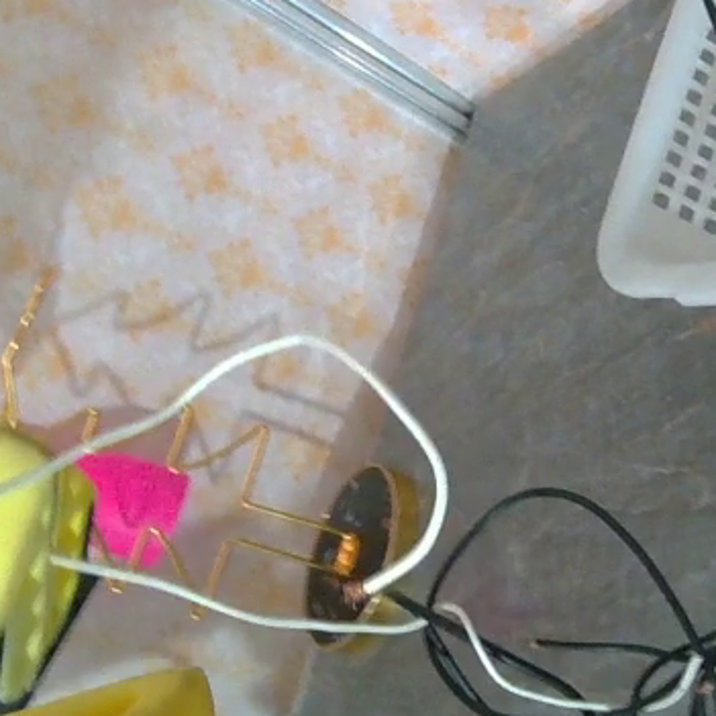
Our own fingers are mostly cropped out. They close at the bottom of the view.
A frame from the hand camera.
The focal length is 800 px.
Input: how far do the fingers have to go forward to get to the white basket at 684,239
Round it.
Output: About 11 inches.
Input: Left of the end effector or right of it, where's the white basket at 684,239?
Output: Right.
